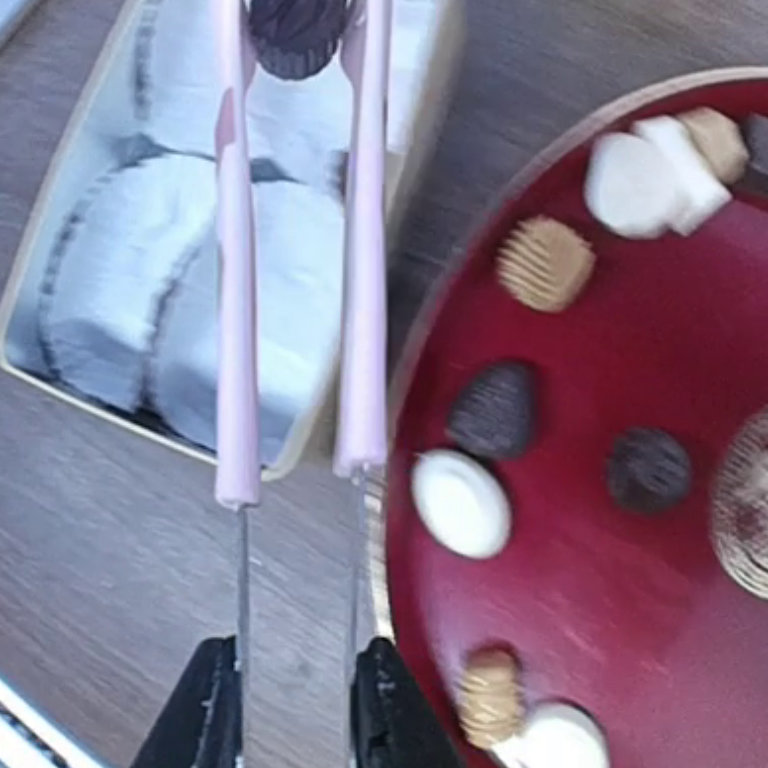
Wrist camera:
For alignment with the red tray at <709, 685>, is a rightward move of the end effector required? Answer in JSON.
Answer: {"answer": true}
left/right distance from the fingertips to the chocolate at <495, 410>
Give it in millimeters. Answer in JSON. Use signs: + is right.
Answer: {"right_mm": 63}
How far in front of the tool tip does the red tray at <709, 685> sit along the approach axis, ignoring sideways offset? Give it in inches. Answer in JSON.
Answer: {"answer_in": 1.9}
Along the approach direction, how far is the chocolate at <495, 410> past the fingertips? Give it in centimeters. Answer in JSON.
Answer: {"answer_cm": 11.0}
